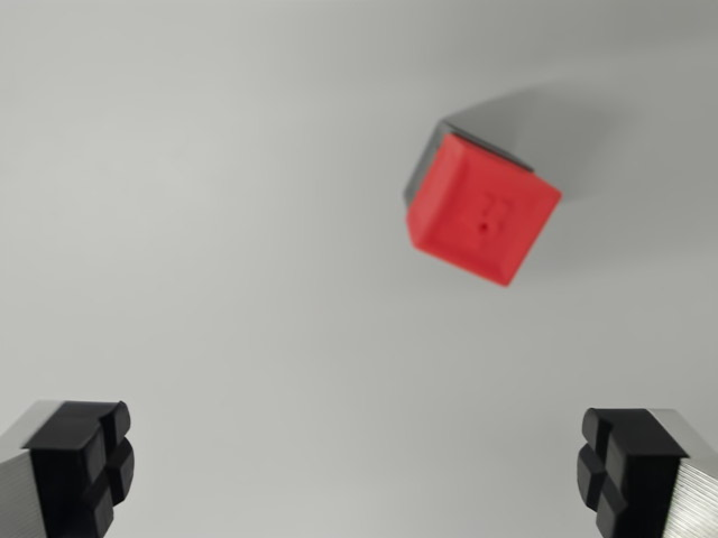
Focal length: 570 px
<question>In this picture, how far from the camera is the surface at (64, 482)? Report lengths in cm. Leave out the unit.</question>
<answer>8.9</answer>
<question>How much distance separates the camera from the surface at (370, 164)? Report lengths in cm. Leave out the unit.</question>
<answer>37.4</answer>
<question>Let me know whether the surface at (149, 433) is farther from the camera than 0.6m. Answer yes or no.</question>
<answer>no</answer>
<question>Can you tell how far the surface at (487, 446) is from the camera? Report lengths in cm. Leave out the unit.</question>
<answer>44.9</answer>
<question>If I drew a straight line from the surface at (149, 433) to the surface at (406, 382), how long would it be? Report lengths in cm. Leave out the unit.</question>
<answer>20.3</answer>
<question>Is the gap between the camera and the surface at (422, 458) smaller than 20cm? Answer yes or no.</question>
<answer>no</answer>
